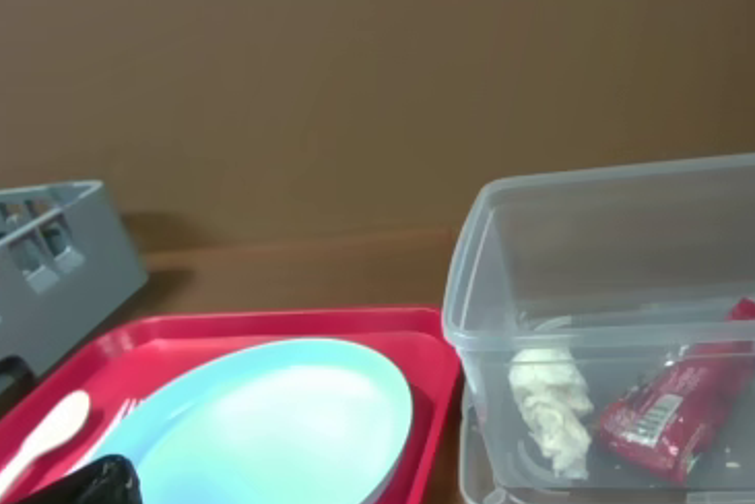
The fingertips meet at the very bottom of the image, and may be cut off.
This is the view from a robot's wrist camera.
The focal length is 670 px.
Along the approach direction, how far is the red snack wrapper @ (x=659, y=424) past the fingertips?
Looks like 156 millimetres.
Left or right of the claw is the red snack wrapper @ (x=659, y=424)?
Right, no doubt.
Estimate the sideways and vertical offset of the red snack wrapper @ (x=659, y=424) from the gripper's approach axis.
Shift 83 millimetres to the right and 117 millimetres down.
